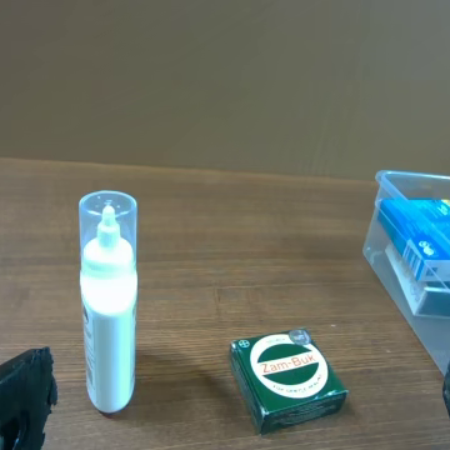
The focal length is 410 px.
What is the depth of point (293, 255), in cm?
45.2
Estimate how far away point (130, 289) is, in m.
0.22
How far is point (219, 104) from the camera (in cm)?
57.6
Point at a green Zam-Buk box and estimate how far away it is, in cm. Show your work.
Location: (294, 393)
Opposite edges: (240, 390), (328, 364)
Size in pixels = √((328 − 240)² + (390 − 364)²) = 92 px
Real size ≈ 6.5 cm
Distance = focal length × real size / size in pixels = 410 × 6.5 / 92 = 29.0 cm
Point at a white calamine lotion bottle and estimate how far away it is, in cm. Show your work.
Location: (108, 206)
Opposite edges: (83, 302), (135, 302)
Size in pixels = 135 − 83 = 52 px
Real size ≈ 2.7 cm
Distance = focal length × real size / size in pixels = 410 × 2.7 / 52 = 21.3 cm
